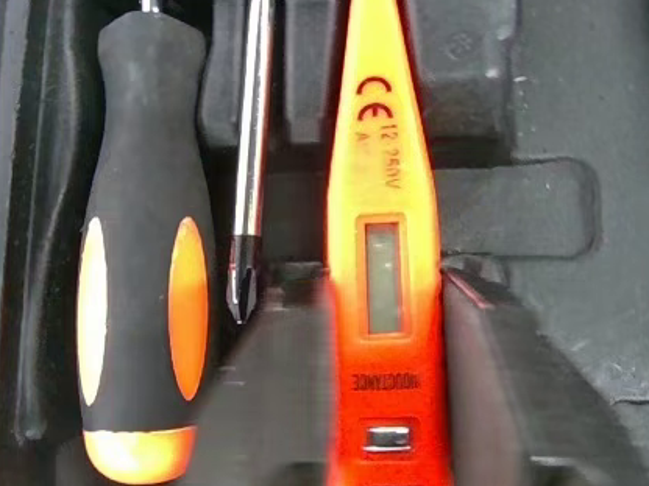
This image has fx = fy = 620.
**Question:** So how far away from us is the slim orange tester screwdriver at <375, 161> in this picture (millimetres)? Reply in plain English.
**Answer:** The slim orange tester screwdriver at <375, 161> is at a depth of 96 millimetres.

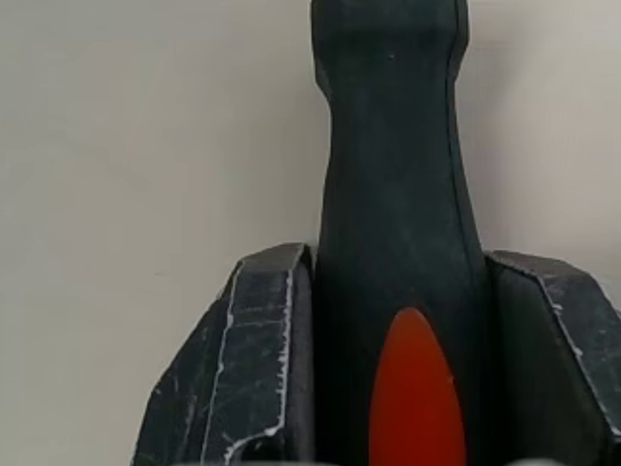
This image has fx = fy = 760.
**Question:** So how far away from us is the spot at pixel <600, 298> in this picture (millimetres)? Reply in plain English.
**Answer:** The spot at pixel <600, 298> is at a depth of 79 millimetres.

